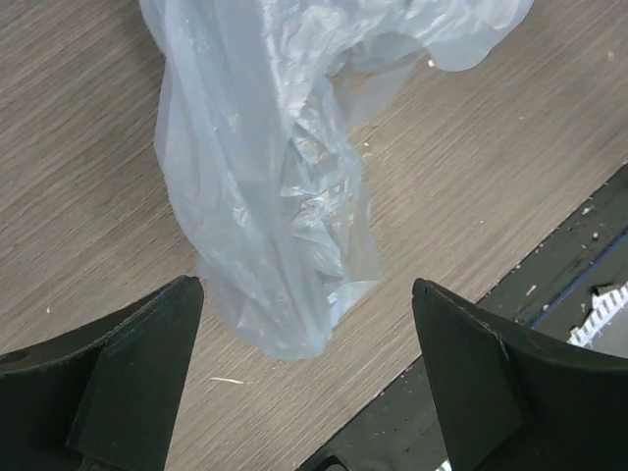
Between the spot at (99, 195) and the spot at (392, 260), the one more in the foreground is the spot at (99, 195).
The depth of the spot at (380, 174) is twenty-nine centimetres.
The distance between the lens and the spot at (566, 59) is thirty-three centimetres.
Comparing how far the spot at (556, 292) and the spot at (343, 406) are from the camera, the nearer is the spot at (343, 406).
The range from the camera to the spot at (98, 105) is twenty-three centimetres.
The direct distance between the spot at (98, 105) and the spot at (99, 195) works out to five centimetres.
